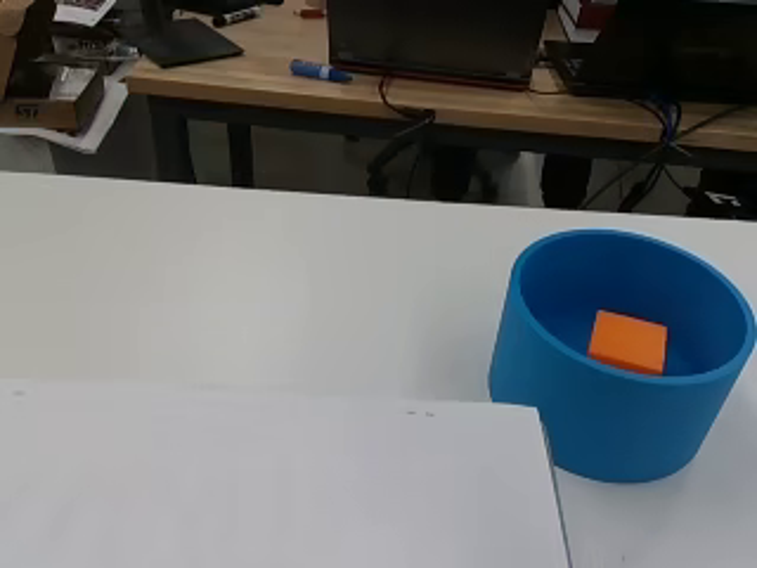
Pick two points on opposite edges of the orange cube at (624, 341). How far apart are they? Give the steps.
Real size: about 5.1 cm
Opposite edges: (593, 334), (666, 352)
Size in pixels = sqrt((666 - 593)^2 + (352 - 334)^2) = 75 px
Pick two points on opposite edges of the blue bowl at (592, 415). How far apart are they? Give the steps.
Real size: about 15.4 cm
Opposite edges: (507, 296), (717, 410)
Size in pixels = sqrt((717 - 507)^2 + (410 - 296)^2) = 239 px
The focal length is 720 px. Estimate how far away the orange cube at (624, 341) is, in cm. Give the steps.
Depth = focal length * real size / size in pixels = 720 * 5.1 / 75 = 49.0 cm
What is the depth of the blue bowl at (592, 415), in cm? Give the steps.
Depth = focal length * real size / size in pixels = 720 * 15.4 / 239 = 46.4 cm
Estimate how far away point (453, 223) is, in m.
0.742
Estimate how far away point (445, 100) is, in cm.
127.2
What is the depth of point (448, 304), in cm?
64.3
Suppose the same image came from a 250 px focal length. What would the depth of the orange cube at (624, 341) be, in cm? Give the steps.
Depth = focal length * real size / size in pixels = 250 * 5.1 / 75 = 17.0 cm
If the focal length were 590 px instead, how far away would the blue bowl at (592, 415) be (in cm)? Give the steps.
Depth = focal length * real size / size in pixels = 590 * 15.4 / 239 = 38.0 cm
